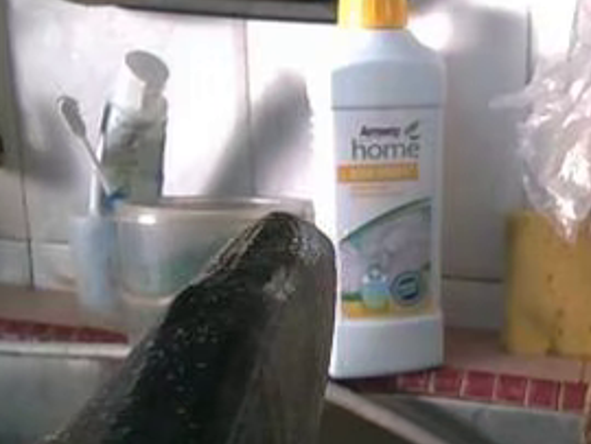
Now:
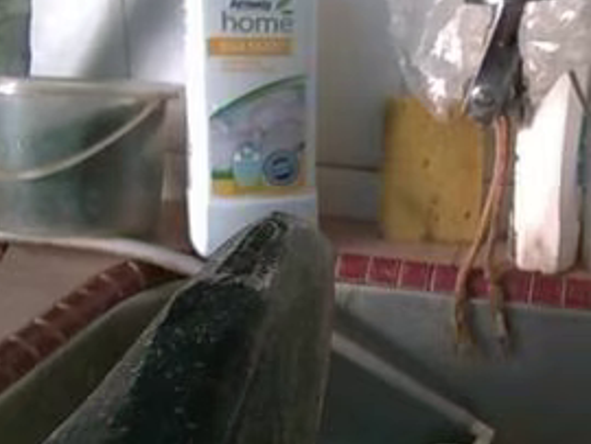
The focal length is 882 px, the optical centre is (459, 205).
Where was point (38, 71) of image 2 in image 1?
[170, 191]
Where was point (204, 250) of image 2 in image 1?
[333, 371]
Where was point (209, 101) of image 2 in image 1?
[339, 227]
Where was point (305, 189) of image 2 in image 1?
[430, 309]
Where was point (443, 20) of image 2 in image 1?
[570, 142]
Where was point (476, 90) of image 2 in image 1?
out of view
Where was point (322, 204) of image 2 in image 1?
[446, 319]
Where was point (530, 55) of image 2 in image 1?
out of view
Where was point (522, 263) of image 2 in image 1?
out of view
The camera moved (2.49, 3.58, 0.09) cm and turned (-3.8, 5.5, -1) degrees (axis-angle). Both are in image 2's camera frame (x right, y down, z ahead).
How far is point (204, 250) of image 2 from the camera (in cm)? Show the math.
Match in image 1: (333, 371)
Lens distortion: small
Without the rotation = (333, 371) rotated by (3.8, -5.5, 1) degrees = (244, 311)
Shift in y = 311 - 250 = 61 px
Pixels from centre = 311 - 205 = 106 px
Depth = (focal length · move down - pixels from centre · move ahead) / shift = (882 · 3.58 - 106 · 0.09) / 61 = (3157.56 - 9.54) / 61 = 3148.02 / 61 = 51.6 cm
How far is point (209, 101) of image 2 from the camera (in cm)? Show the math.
Match in image 1: (339, 227)
Lens distortion: small
Without the rotation = (339, 227) rotated by (3.8, -5.5, 1) degrees = (251, 165)
Shift in y = 165 - 101 = 64 px
Pixels from centre = 165 - 205 = -40 px
Depth = (focal length · move down - pixels from centre · move ahead) / shift = (882 · 3.58 - (-40) · 0.09) / 64 = (3157.56 - (-3.6)) / 64 = 3161.16 / 64 = 49.4 cm
